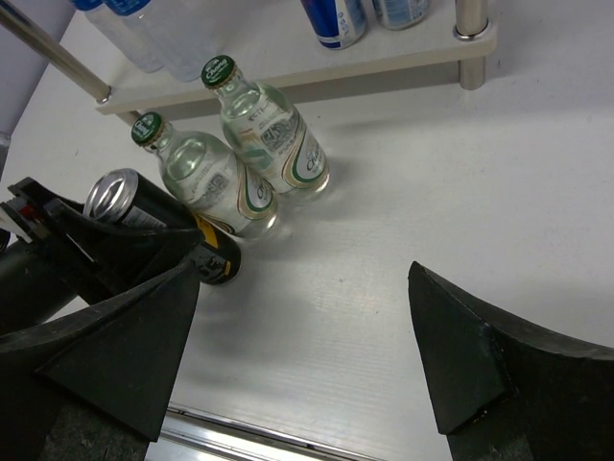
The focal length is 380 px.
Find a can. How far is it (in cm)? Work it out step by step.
Position in the image: (338, 19)
Endpoints: (312, 24), (366, 24)
Apparent size = 366 - 312 = 54 px
Physical size ≈ 5.1 cm
Distance = focal length · physical size / apparent size = 380 · 5.1 / 54 = 35.9 cm
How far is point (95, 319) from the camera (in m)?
0.089
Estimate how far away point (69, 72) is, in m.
0.460
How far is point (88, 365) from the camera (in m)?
0.080
